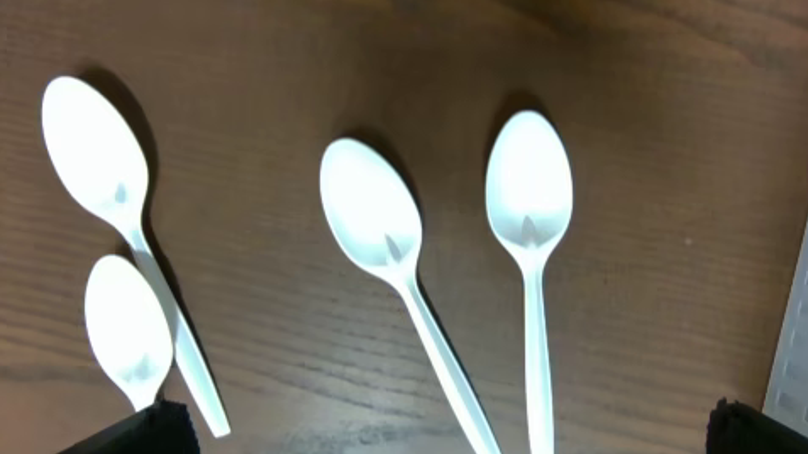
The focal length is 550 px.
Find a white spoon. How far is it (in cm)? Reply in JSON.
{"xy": [92, 144], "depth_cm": 23.3}
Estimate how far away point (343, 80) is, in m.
0.244
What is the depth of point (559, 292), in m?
0.248
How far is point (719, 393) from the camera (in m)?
0.251
